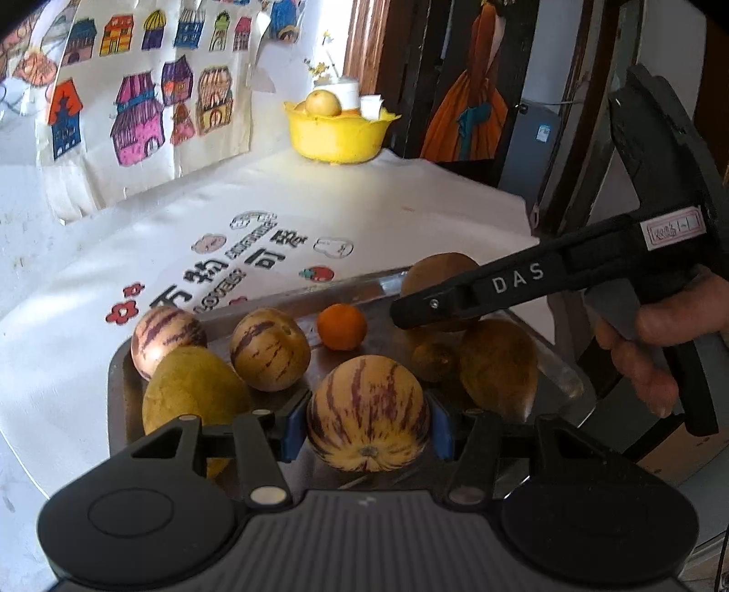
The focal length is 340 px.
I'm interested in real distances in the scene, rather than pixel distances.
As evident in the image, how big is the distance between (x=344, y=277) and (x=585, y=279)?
225 millimetres

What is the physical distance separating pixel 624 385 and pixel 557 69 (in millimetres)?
2181

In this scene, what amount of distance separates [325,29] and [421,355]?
27.59 inches

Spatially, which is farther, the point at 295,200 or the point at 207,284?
the point at 295,200

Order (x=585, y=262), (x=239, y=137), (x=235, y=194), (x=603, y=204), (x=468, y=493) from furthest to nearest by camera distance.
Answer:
1. (x=603, y=204)
2. (x=239, y=137)
3. (x=235, y=194)
4. (x=585, y=262)
5. (x=468, y=493)

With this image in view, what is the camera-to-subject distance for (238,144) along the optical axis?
479 mm

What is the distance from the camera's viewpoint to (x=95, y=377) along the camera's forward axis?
0.178 meters

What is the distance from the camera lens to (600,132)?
5.427 feet

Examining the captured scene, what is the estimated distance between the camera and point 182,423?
0.280ft

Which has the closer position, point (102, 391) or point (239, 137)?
point (102, 391)

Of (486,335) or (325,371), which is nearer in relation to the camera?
(486,335)

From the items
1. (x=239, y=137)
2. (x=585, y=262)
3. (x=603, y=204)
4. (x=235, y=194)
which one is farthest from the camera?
(x=603, y=204)

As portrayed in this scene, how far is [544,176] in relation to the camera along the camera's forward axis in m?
1.733

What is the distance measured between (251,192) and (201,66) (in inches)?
8.19

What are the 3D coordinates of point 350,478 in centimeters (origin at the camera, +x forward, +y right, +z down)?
(16.3, -0.9, 8.5)

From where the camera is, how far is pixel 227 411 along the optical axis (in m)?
0.136

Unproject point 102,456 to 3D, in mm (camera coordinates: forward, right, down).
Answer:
(141, -156, 82)

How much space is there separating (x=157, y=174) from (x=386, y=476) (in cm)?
41.7

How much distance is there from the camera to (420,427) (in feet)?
0.398

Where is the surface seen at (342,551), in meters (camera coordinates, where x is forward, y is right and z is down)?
(0.044, -0.004, 0.037)

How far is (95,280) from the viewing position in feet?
0.814

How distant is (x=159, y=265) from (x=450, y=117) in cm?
100.8

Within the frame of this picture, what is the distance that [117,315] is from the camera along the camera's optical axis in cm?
22.5
